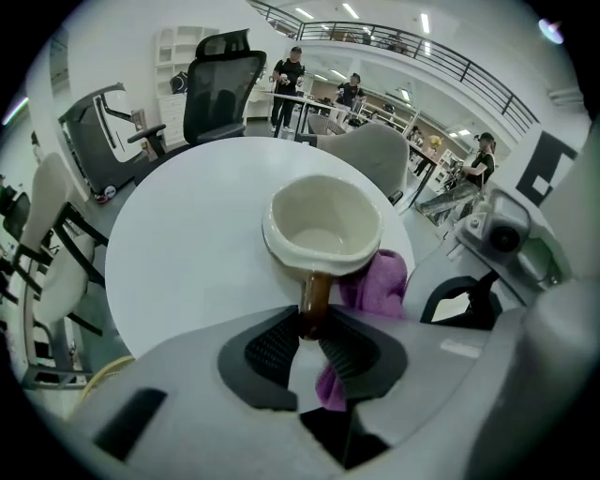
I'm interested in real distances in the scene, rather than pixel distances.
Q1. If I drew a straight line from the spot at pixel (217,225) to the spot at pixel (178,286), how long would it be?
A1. 86 millimeters.

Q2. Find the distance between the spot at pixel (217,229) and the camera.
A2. 161 millimeters.

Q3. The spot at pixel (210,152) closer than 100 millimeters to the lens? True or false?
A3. False.

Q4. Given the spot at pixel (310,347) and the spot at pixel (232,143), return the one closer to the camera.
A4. The spot at pixel (310,347).

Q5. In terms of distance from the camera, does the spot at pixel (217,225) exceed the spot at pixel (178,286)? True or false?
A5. True.

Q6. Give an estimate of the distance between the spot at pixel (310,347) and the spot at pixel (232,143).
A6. 414 millimeters.

